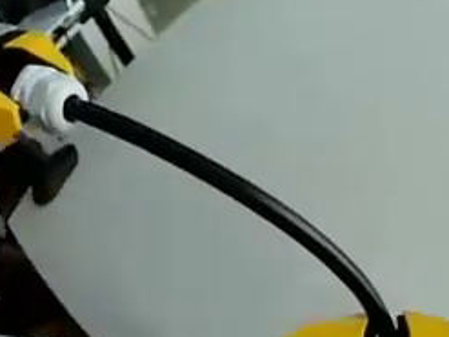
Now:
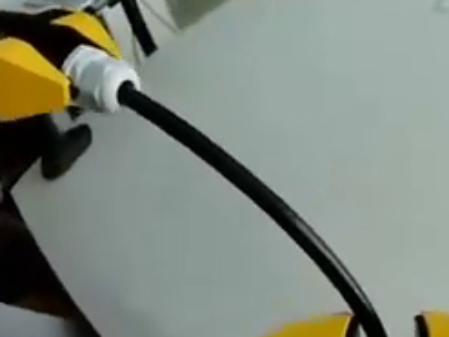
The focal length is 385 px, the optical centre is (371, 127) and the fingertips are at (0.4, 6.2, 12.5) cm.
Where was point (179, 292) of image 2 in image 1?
[177, 300]
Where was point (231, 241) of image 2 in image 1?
[224, 242]
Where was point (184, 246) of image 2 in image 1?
[177, 254]
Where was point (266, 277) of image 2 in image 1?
[264, 275]
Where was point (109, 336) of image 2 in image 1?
out of view
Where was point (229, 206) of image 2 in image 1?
[217, 207]
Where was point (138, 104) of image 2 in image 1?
[93, 116]
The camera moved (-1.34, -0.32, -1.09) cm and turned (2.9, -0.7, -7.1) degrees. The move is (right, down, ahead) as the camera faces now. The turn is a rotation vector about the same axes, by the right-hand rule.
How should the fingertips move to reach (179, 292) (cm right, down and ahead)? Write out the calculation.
In image 1: (177, 300)
Lens distortion: too large to triangulate
Estimated depth ≈ 25.9 cm
Right of the camera ≈ -15.4 cm
Down from the camera ≈ 13.1 cm
Offset = (right, down, depth) - fingertips = (-15.4, 13.1, 25.9) - (0.4, 6.2, 12.5) = (-15.8, 6.9, 13.4) cm
Would the fingertips close on that exact spot? no
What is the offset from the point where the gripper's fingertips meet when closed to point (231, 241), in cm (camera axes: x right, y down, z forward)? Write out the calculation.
In image 1: (224, 242)
Lens distortion: too large to triangulate
Estimated depth ≈ 29.3 cm
Right of the camera ≈ -11.6 cm
Down from the camera ≈ 9.4 cm
Offset = (right, down, depth) - fingertips = (-11.6, 9.4, 29.3) - (0.4, 6.2, 12.5) = (-12.0, 3.2, 16.8) cm
Would the fingertips close on that exact spot? no
